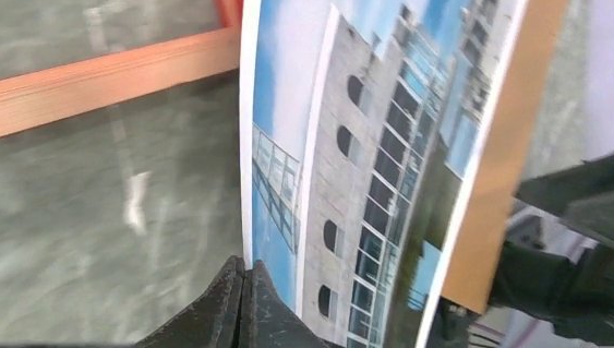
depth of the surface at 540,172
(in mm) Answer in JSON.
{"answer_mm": 570}
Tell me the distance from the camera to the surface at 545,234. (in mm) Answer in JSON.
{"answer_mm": 574}
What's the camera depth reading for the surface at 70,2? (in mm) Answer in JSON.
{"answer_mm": 204}
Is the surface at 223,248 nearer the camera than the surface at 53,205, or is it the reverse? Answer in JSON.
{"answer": "surface at 53,205"}
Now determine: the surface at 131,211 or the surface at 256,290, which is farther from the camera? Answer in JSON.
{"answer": "surface at 131,211"}
